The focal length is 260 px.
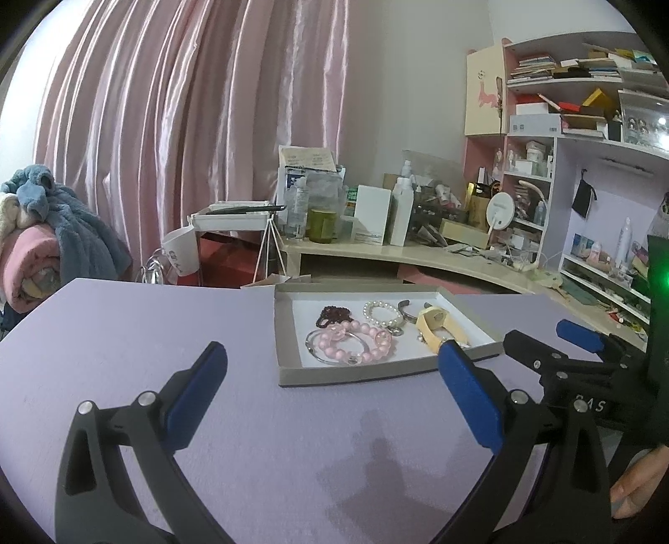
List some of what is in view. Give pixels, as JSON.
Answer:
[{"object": "thin silver bangle", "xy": [309, 347]}]

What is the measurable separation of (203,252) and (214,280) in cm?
8.9

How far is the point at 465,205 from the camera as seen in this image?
1119 millimetres

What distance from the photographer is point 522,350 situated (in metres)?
0.125

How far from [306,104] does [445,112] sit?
2.329 ft

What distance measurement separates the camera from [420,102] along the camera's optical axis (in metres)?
0.996

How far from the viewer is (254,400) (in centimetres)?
20.4

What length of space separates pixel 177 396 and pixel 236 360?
20.1cm

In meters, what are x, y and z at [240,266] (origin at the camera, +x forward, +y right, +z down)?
(0.680, -0.259, -0.018)

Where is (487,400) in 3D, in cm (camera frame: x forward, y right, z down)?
(6.4, 5.0, 4.1)

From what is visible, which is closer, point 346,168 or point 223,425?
point 223,425

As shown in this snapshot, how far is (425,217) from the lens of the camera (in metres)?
1.038

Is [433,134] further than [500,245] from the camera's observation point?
Yes

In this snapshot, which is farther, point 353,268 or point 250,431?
point 353,268

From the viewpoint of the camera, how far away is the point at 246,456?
0.149 m

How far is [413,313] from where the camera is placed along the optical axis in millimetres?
393

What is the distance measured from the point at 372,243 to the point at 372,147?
1.642 ft

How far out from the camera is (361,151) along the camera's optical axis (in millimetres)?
1033
